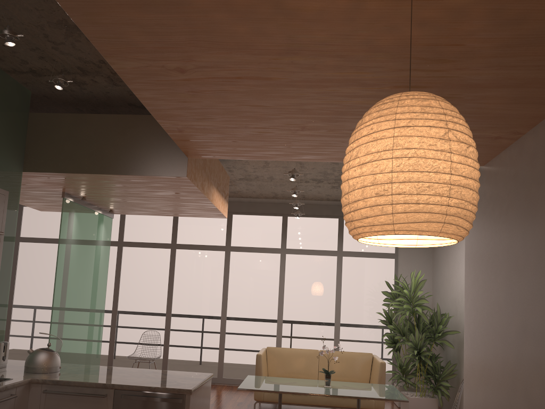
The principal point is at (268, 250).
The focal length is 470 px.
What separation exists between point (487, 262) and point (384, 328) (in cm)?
458

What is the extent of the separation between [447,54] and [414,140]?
129 centimetres

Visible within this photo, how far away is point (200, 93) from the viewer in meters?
2.88

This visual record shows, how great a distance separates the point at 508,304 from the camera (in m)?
3.41

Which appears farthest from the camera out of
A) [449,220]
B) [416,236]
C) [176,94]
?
[176,94]

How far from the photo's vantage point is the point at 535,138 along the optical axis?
3106 millimetres

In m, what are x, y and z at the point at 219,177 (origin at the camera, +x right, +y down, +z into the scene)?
(-0.60, -0.88, 5.73)

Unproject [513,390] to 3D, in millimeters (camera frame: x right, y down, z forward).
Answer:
(1698, 970, 3259)

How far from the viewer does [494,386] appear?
3590mm

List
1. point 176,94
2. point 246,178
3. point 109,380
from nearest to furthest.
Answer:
1. point 176,94
2. point 109,380
3. point 246,178

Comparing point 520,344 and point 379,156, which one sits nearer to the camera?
point 379,156

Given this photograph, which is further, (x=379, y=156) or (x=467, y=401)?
(x=467, y=401)

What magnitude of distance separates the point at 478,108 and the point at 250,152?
71.7 inches

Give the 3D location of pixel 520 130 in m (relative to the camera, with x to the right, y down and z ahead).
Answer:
(1.72, -0.81, 3.20)

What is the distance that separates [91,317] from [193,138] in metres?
3.31

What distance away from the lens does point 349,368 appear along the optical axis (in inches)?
275

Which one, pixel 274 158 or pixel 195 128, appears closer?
pixel 195 128

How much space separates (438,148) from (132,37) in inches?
66.6

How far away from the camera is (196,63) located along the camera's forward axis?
8.22 ft

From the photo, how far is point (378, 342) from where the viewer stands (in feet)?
27.0

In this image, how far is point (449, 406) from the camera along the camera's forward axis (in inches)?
275

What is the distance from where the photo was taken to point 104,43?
2.36 m

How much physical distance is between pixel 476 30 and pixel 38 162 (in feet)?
12.6
